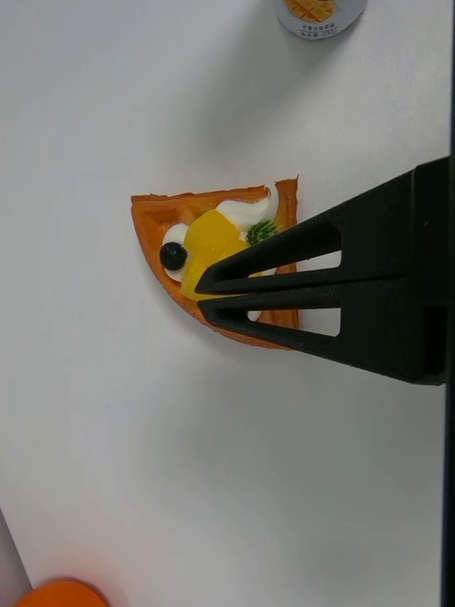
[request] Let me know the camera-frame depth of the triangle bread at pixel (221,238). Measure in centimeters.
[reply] 19.5 centimeters or so.
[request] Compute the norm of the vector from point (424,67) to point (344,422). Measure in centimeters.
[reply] Close to 19.3 centimeters.
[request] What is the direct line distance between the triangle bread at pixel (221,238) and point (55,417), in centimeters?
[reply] It's about 18.7 centimeters.
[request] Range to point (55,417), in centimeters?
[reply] 28.6 centimeters or so.
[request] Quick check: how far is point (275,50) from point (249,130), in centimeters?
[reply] Looks like 4.1 centimeters.
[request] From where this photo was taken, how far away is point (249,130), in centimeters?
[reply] About 23.6 centimeters.
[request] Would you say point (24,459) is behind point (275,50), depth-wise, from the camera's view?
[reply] Yep.
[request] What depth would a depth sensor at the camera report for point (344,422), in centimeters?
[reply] Approximately 23.9 centimeters.
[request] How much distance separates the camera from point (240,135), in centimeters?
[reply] I'd say 23.7 centimeters.
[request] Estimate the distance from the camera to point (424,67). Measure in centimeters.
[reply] About 21.3 centimeters.
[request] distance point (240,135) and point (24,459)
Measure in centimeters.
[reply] Around 27.1 centimeters, point to point.
